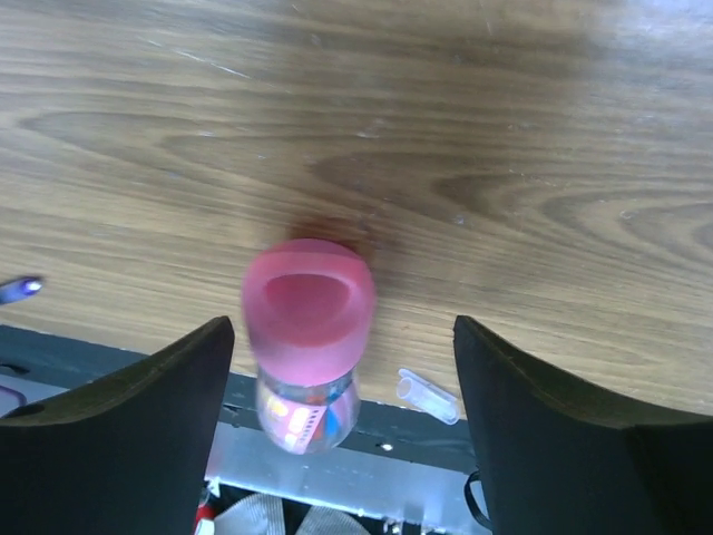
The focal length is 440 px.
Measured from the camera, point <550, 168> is 4.3 in away.
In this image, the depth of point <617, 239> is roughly 4.9 in.
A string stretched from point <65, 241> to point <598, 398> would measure 8.0 in.
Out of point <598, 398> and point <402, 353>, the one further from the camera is point <402, 353>.
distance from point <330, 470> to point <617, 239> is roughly 17.2 in
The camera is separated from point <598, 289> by 5.7 in.
